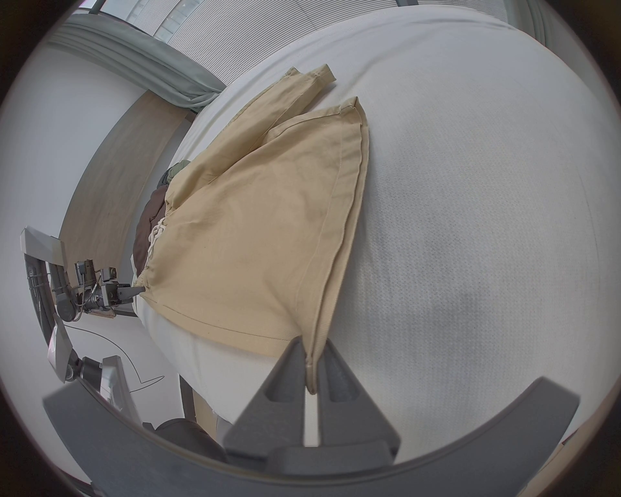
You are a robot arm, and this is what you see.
What's the spatial distance between the surface at [367, 355] and the surface at [431, 287]? Tell me briefly.
Close to 5.9 cm.
How far back from the lens is the surface at [349, 126]? Tell me briefly.
It's 13.3 cm away.
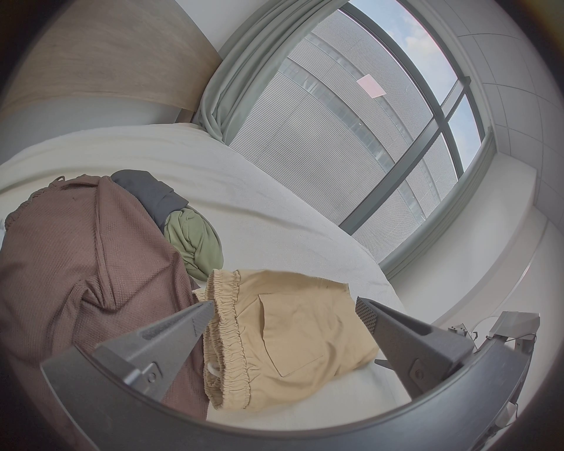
What's the spatial distance between the surface at [253, 286] and the surface at [294, 187]? Tell me briefly.
Close to 115.1 cm.
How far back from the lens is the surface at [218, 184]? Tell me briefly.
It's 45.9 cm away.
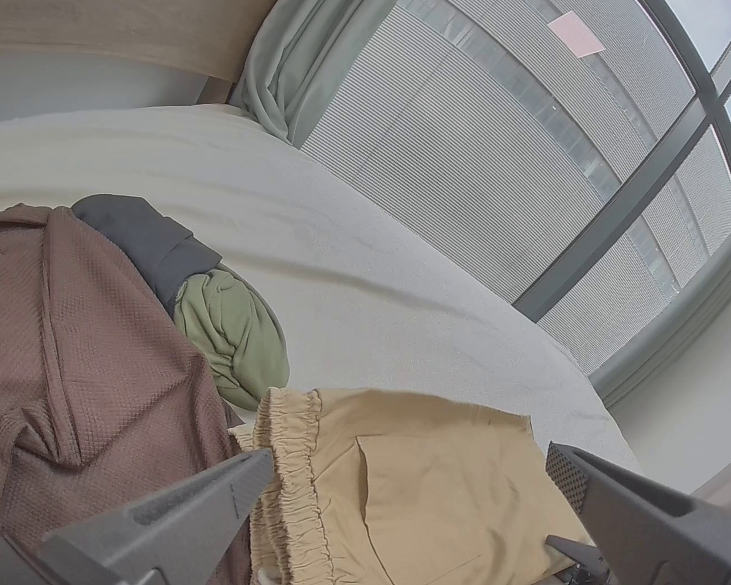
What's the spatial distance between the surface at [467, 185] and the surface at [302, 342]? Tell me briefly.
Close to 109.4 cm.
How far back from the lens is the surface at [575, 180]? Tell me briefly.
It's 110.7 cm away.
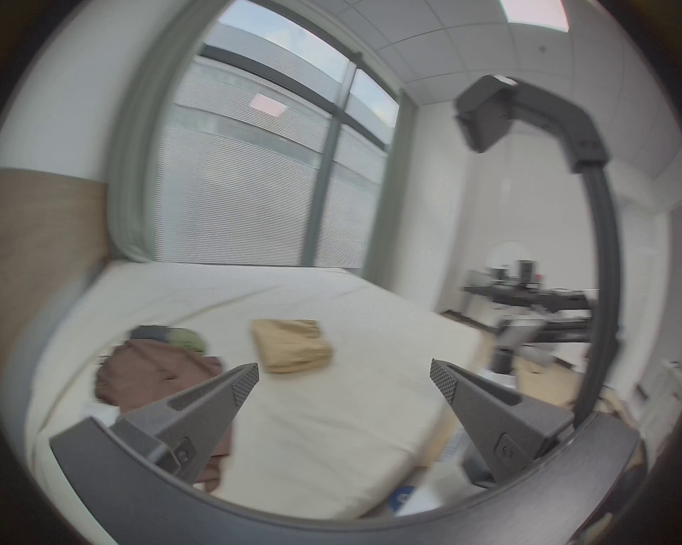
What's the spatial distance between the surface at [410, 292] and the surface at [417, 302]? Tell me briefly.
Close to 15.1 cm.
How far back from the lens is the surface at [490, 184]? Tell me briefly.
It's 200.7 cm away.
